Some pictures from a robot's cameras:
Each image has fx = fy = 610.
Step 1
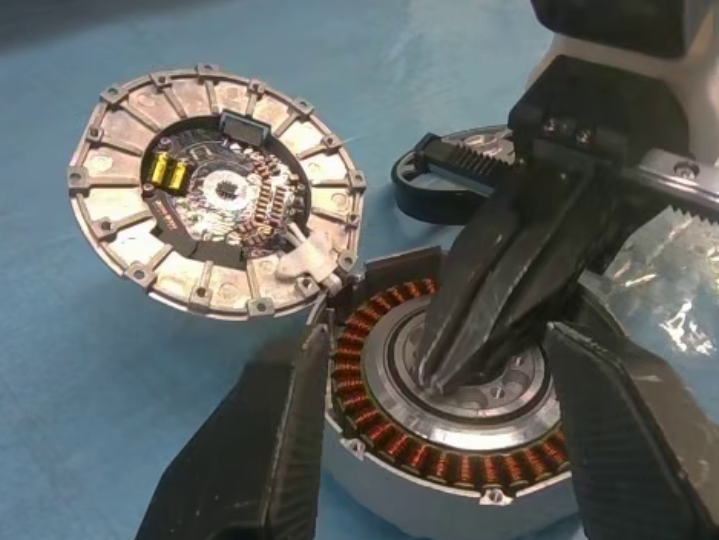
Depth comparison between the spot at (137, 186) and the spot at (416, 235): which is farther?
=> the spot at (416, 235)
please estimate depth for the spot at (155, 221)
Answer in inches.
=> 7.0 inches
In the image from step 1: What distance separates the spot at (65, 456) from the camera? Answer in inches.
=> 7.0 inches
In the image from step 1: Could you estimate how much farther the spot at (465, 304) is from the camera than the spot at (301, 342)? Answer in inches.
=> 2.8 inches
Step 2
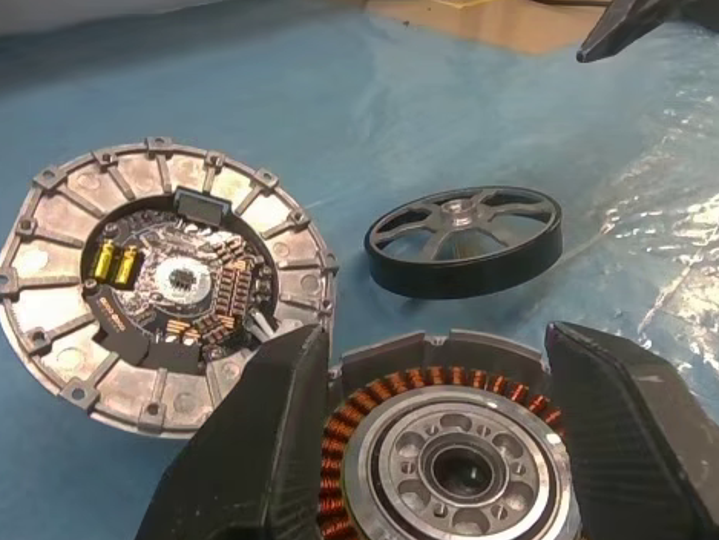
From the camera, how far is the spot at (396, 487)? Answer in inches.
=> 5.6 inches
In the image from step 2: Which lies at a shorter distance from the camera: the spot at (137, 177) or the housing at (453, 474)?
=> the housing at (453, 474)
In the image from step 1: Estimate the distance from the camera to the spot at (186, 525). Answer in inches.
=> 2.4 inches
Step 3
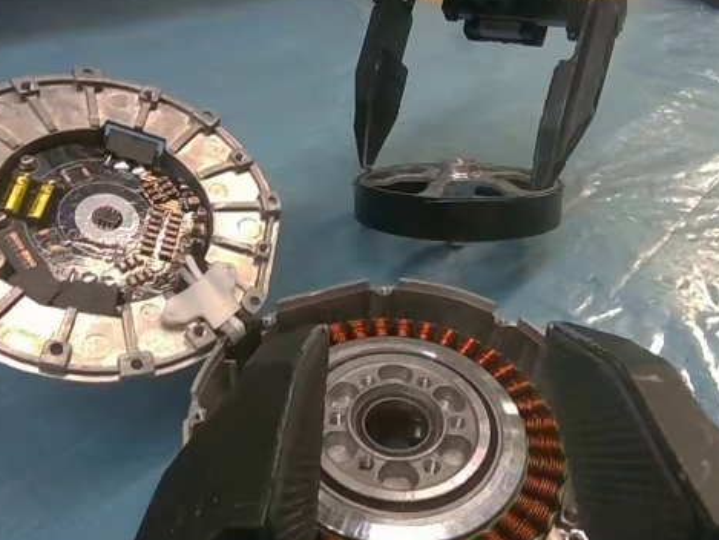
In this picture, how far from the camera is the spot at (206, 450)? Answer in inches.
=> 2.8 inches
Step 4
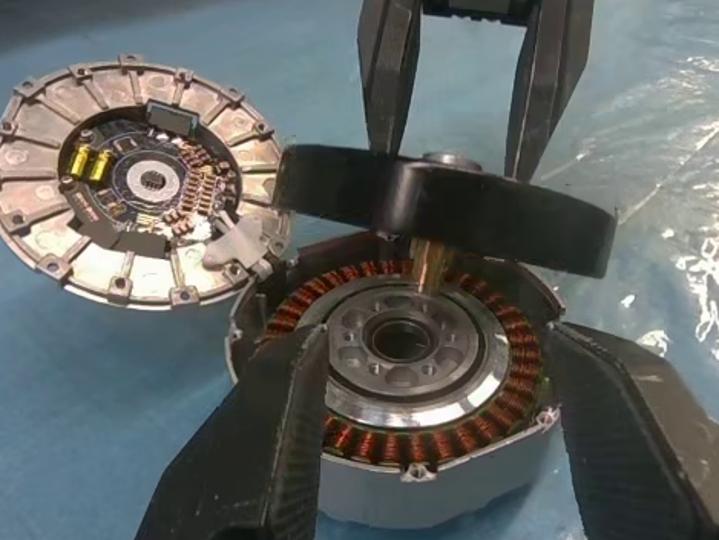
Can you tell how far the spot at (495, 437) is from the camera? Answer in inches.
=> 5.5 inches
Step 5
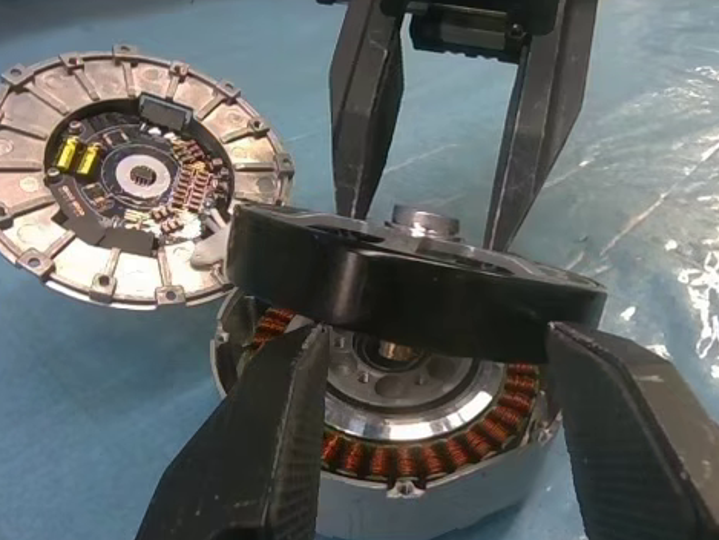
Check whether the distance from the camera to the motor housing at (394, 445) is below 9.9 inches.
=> yes
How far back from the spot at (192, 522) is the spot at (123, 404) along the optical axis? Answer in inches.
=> 4.6 inches
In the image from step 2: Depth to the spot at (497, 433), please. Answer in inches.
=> 6.1 inches
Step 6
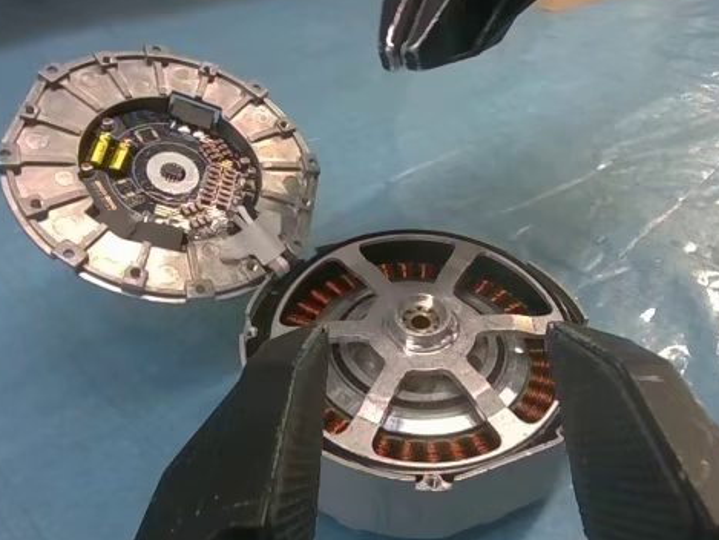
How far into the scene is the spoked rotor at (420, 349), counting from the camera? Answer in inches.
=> 6.1 inches
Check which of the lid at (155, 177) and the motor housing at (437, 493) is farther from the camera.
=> the lid
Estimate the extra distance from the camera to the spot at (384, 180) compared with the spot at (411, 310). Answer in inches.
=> 5.1 inches
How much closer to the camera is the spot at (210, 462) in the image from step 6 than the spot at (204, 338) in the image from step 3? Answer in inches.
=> 3.0 inches
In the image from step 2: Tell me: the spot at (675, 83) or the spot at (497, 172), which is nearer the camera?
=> the spot at (497, 172)
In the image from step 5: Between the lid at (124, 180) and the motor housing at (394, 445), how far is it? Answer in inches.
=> 4.4 inches
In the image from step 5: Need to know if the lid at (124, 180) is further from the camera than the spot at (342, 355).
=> yes
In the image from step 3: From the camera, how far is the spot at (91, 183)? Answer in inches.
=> 6.3 inches
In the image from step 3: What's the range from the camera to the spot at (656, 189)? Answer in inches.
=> 11.6 inches
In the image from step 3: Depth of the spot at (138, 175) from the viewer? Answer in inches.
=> 6.6 inches
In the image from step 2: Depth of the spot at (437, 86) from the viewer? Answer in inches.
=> 19.0 inches
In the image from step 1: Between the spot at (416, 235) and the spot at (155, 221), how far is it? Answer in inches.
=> 4.8 inches
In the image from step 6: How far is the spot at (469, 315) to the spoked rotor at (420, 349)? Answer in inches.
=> 0.8 inches
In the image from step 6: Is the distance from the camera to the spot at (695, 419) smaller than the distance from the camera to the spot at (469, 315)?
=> yes
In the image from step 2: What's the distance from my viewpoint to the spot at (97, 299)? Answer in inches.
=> 6.2 inches
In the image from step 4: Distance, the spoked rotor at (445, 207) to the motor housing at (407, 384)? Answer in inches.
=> 2.3 inches
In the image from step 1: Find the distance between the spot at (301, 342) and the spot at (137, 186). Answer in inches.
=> 4.3 inches
